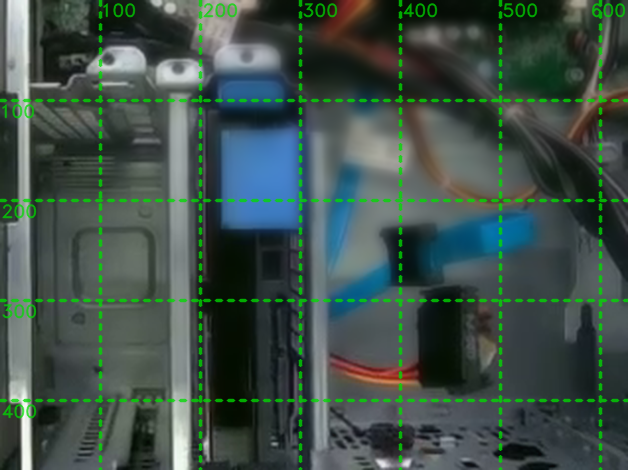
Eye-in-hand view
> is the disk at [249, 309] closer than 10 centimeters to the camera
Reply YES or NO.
NO
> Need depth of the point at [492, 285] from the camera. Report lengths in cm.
38.3 centimeters
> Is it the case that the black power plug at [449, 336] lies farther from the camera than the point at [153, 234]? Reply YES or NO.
NO
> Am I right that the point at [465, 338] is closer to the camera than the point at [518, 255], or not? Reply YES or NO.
YES
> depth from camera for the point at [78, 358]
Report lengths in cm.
34.5 centimeters
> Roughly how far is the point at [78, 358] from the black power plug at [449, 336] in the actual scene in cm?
20.5 centimeters
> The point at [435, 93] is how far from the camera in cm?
29.9 centimeters
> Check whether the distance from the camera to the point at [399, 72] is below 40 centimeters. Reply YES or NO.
YES
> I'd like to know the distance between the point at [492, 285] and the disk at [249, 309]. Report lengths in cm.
19.9 centimeters
